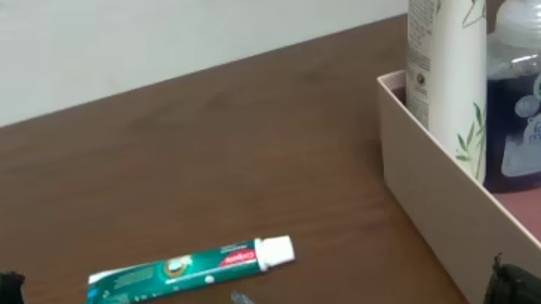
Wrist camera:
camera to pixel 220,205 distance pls 38.9 centimeters
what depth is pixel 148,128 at 51.4 centimeters
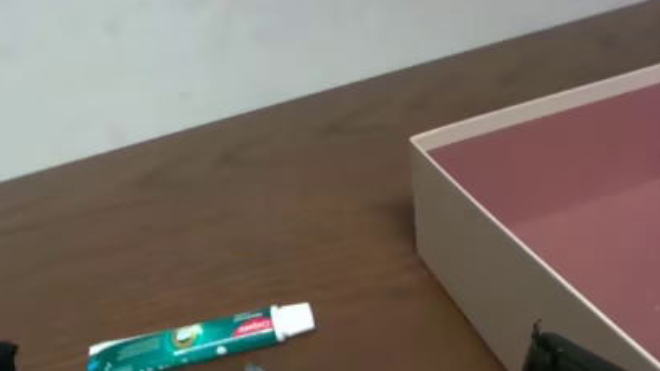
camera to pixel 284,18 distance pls 57.7 centimeters
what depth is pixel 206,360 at 31.3 centimeters
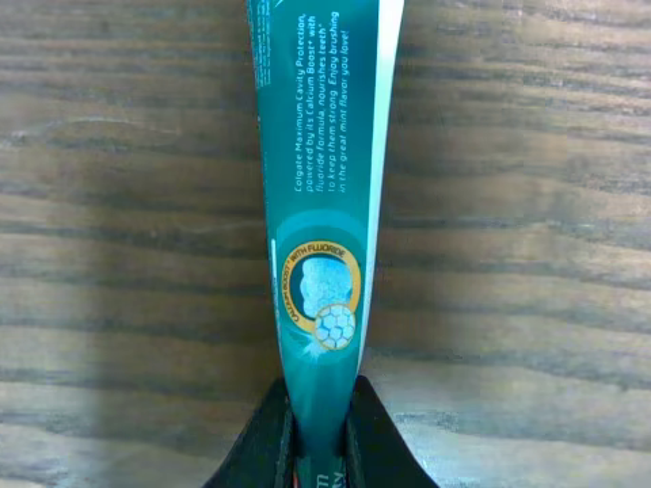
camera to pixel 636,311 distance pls 10.7 centimeters
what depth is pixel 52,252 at 9.3 centimeters
